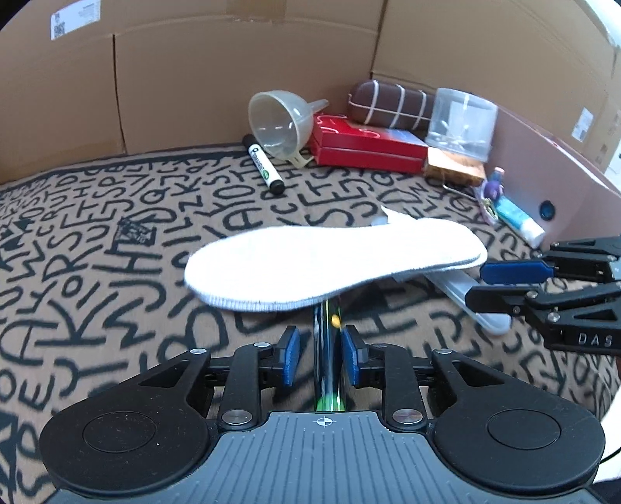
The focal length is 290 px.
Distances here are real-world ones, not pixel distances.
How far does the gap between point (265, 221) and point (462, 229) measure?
17.1 cm

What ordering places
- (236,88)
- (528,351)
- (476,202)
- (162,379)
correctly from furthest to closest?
(476,202)
(236,88)
(528,351)
(162,379)

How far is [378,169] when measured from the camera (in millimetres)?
349

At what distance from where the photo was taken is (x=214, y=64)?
276 mm

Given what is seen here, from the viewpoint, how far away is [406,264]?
19.5cm

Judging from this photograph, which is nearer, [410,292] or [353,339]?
[353,339]

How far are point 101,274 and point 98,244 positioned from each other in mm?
39

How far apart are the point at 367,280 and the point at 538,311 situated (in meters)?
0.109

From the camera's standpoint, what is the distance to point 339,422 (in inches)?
2.37

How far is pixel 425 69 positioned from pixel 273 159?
0.266m

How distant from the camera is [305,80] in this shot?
12.86 inches

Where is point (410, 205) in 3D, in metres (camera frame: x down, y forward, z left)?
(-0.064, 0.305, -0.097)

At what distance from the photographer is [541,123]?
434mm

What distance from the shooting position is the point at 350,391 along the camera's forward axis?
0.489 feet

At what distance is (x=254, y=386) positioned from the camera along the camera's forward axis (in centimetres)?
7.5

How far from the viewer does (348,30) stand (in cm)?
28.5

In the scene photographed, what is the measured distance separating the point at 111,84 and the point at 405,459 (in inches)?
17.08

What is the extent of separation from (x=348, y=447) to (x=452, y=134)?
0.387 metres

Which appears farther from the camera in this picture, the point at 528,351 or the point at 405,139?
the point at 405,139

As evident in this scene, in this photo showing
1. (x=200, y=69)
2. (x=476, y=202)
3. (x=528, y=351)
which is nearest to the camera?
(x=528, y=351)

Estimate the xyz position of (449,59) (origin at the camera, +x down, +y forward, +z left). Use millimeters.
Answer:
(-310, 329, -194)

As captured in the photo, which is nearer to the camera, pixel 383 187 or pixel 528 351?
pixel 528 351

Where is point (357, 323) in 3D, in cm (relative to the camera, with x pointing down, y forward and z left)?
(4.0, 18.9, -2.4)
